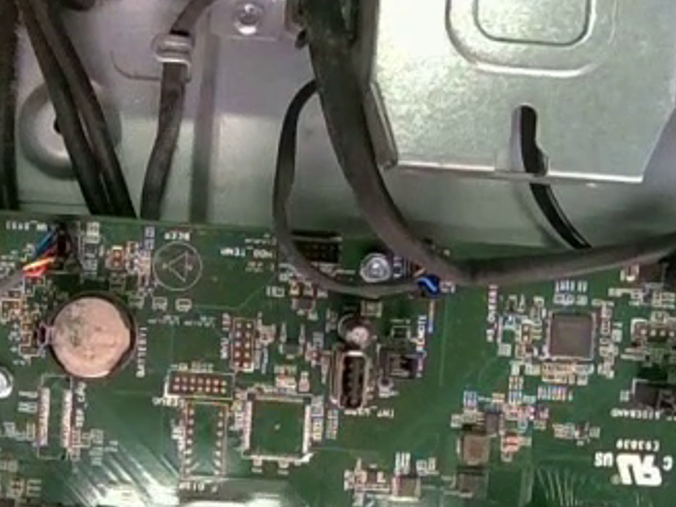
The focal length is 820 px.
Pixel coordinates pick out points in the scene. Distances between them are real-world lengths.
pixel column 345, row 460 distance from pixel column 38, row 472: 0.079 meters
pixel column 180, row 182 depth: 0.220 meters
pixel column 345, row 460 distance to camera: 0.211 meters
